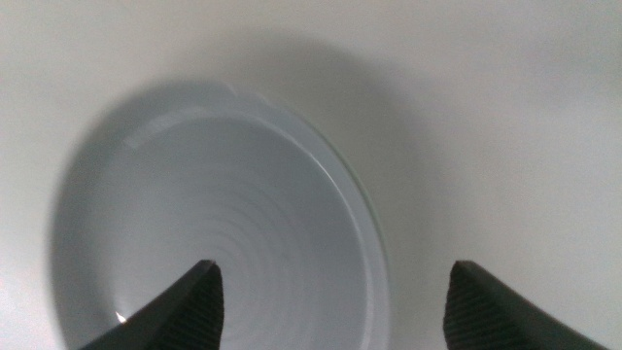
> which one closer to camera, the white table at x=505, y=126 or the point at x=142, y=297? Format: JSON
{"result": "white table at x=505, y=126"}
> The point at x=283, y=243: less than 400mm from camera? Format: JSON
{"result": true}
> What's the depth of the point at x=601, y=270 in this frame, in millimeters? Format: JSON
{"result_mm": 175}
